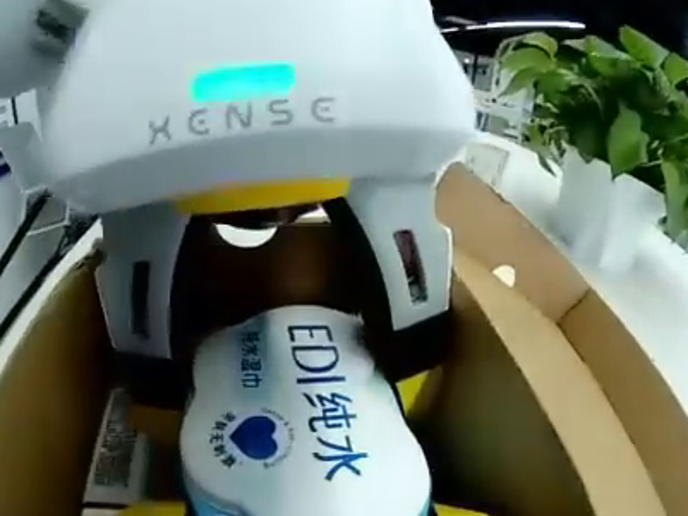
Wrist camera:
The point at <604, 189> — depth?

13.9 inches

In terms of distance to the camera, which is greater: the point at <52, 228> or the point at <482, 420>?

the point at <52, 228>

What's the depth to the point at <182, 222>?

3.8 inches

How far apart are the point at <529, 336> and the point at <52, 228> in real space, point to point?

72.1 inches

Distance between the point at <482, 420> and the point at <134, 312> please

4.5 inches

What's the straight distance from the point at <182, 222> over to the point at <604, 189>?

17.7 inches

Range to the point at <134, 312>?

4.0 inches

